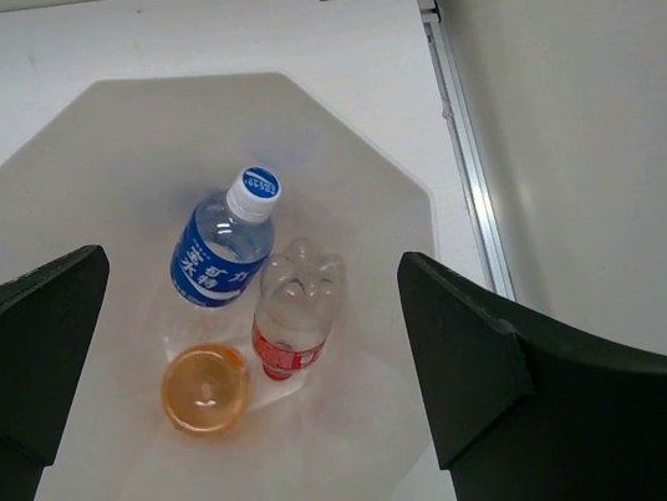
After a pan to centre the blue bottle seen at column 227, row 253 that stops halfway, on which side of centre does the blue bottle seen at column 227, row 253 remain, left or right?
left
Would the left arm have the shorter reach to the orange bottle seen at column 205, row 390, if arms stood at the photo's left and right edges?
yes
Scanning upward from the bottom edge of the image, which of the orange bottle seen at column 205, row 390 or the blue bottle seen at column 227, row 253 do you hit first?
the orange bottle
